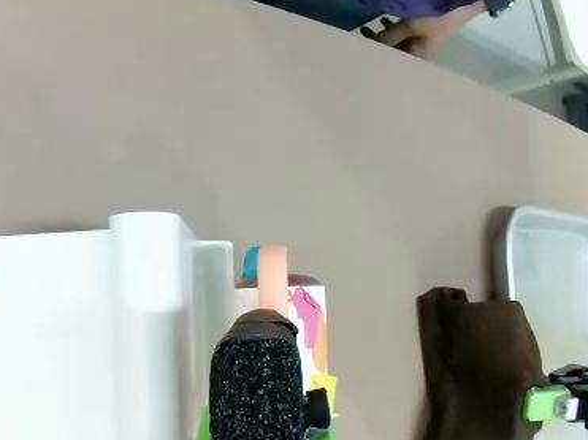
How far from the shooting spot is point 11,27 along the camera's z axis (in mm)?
259

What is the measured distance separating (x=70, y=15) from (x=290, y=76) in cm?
15.3

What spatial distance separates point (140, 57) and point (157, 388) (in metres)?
0.19

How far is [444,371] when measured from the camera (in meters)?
0.42

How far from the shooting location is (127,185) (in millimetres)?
292

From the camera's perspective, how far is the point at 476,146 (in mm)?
519

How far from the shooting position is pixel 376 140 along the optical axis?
0.42m

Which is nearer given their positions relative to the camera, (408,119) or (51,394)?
(51,394)

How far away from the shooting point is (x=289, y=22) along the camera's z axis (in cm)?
38.5

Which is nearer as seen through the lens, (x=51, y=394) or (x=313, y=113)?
(x=51, y=394)

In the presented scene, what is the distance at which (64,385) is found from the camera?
21.1 centimetres

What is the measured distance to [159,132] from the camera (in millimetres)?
307

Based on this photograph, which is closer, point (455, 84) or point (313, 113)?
point (313, 113)

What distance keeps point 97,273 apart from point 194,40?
17.4 centimetres

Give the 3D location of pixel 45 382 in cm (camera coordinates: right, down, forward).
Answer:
(-10.1, 6.7, 21.3)

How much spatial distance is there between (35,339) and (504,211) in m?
0.46

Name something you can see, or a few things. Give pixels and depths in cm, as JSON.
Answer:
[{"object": "roller", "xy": [151, 352], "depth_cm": 19.9}]

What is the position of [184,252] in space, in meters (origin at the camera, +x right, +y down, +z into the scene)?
(-0.042, 0.012, 0.217)
